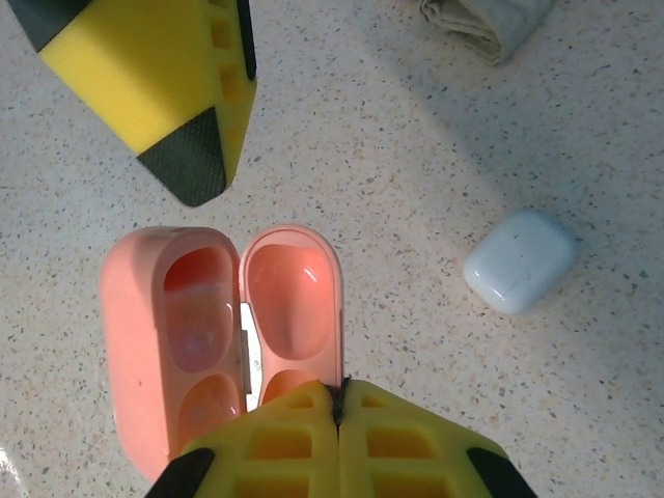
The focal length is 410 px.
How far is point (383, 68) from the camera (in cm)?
29.6
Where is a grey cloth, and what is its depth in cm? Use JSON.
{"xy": [488, 23], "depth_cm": 25.0}
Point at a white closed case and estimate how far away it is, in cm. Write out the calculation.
Position in the image: (518, 259)
Edge pixels: (482, 297), (557, 222)
Size in the image = √((557 - 482)² + (297 - 222)²) = 106 px
Real size ≈ 6.1 cm
Distance from the camera = focal length × real size / size in the image = 410 × 6.1 / 106 = 23.6 cm
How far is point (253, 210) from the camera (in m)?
0.288
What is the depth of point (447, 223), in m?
0.259
